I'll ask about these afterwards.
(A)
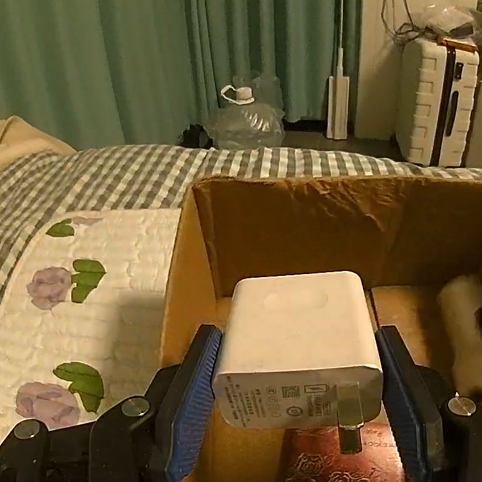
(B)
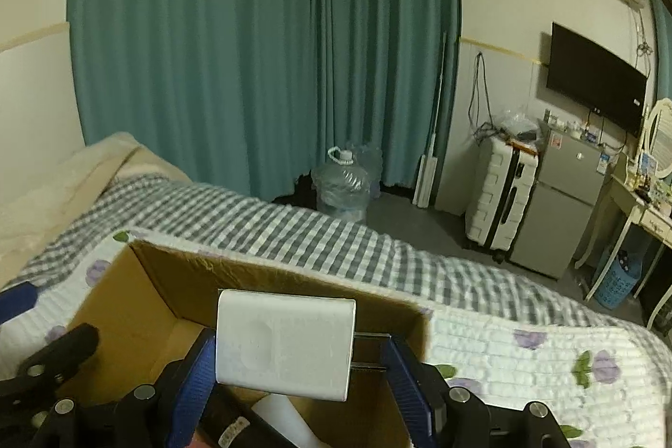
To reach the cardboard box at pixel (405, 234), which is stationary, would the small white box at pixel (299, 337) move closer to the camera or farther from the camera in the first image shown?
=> Farther
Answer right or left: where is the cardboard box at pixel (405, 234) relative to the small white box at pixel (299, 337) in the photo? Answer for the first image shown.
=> Right
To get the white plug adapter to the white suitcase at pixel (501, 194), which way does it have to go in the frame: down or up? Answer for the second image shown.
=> Up
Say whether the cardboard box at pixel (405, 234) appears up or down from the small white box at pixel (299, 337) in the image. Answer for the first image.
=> Up
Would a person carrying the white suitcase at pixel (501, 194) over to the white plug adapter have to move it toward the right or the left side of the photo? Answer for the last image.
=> Left
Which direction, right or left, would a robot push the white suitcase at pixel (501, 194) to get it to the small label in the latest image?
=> Left
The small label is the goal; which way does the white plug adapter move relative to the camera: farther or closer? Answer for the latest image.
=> Farther
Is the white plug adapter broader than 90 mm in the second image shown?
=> No
